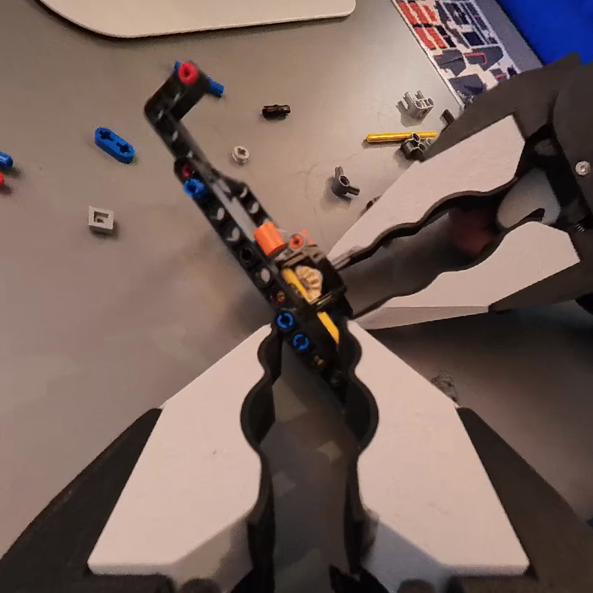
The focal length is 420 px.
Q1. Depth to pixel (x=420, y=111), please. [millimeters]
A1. Around 313 mm.

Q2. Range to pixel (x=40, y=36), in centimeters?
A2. Around 19.7 cm.

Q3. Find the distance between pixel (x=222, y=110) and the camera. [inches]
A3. Around 9.0 in.

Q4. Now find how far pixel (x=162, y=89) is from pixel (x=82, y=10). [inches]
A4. Around 3.7 in.

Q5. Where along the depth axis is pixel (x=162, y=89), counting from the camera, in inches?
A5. Around 5.9 in.

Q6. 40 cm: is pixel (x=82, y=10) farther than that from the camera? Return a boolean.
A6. False

